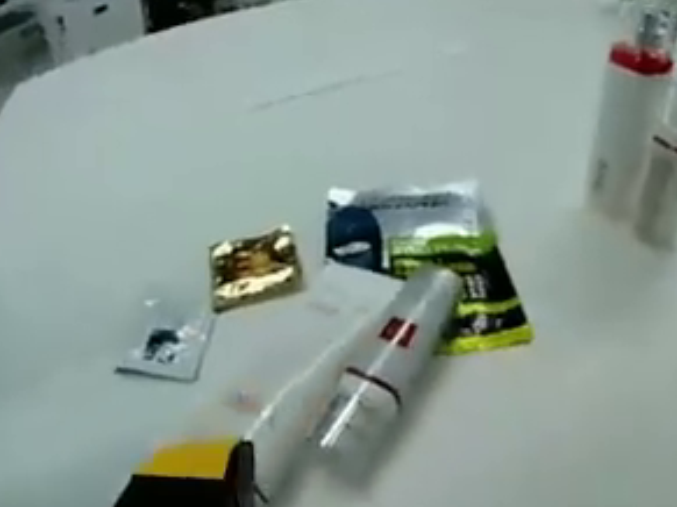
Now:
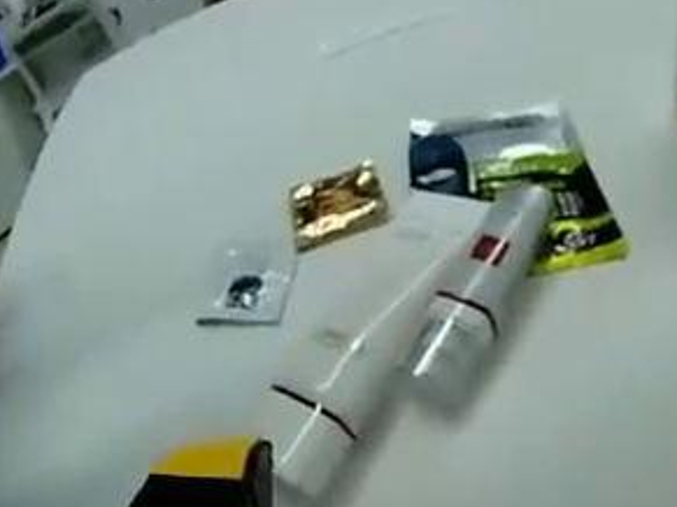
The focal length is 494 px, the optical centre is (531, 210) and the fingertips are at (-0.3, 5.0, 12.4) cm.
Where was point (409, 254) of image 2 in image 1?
[319, 327]
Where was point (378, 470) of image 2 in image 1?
out of view
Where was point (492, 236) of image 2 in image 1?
[399, 318]
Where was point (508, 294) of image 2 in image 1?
[414, 373]
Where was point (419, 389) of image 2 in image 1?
[326, 460]
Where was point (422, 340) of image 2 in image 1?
[330, 414]
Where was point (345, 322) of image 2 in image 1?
[256, 389]
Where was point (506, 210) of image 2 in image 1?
[414, 293]
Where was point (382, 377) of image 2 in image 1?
[291, 446]
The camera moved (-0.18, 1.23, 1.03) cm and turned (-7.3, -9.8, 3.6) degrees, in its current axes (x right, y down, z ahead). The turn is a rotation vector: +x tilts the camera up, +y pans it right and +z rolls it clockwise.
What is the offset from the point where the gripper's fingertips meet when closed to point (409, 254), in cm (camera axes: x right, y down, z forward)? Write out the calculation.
Match in image 1: (319, 327)
Lens distortion: too large to triangulate
Depth ≈ 24.9 cm
Right of the camera ≈ -6.3 cm
Down from the camera ≈ 2.3 cm
Offset = (right, down, depth) - fingertips = (-6.3, 2.3, 24.9) - (-0.3, 5.0, 12.4) = (-6.0, -2.7, 12.5) cm
Between the fingers? no
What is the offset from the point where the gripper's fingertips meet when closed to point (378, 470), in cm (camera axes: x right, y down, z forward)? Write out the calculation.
Match in image 1: out of view, so can't triangulate
Depth ≈ 18.2 cm
Right of the camera ≈ -6.5 cm
Down from the camera ≈ 11.1 cm
Offset = (right, down, depth) - fingertips = (-6.5, 11.1, 18.2) - (-0.3, 5.0, 12.4) = (-6.2, 6.1, 5.8) cm
Between the fingers? no
